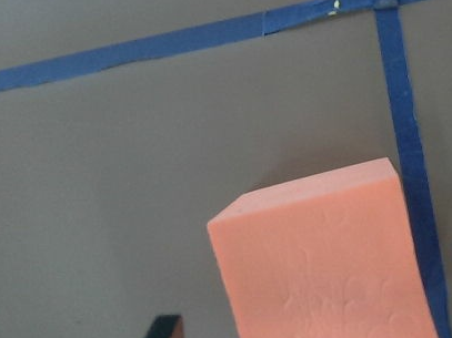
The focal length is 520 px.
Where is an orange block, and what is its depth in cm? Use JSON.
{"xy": [314, 251], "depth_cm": 15.4}
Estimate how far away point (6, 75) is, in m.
0.222
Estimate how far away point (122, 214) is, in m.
0.222
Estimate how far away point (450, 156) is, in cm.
20.6
